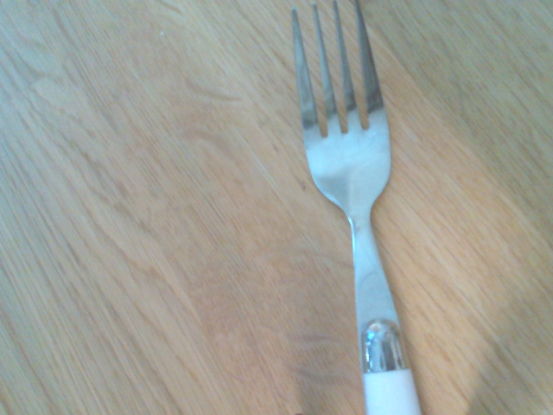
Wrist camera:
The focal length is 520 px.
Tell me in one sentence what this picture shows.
The picture shows a single fork with a white handle lying on a wooden surface.
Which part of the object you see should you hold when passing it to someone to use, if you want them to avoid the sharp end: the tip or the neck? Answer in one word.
Neck
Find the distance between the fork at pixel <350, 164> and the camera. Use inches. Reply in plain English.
I'd estimate 6.6 in.
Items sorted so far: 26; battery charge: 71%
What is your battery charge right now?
My battery charge is 71%.
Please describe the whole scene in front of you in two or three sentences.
A metal fork with four tines lies on a light brown wooden surface, with its tines pointing toward the top of the view. Its handle is white with a shiny metal collar, and the end of it runs out of view at the bottom. The rest of the surface is bare wood grain, with a soft shadow at the lower right.
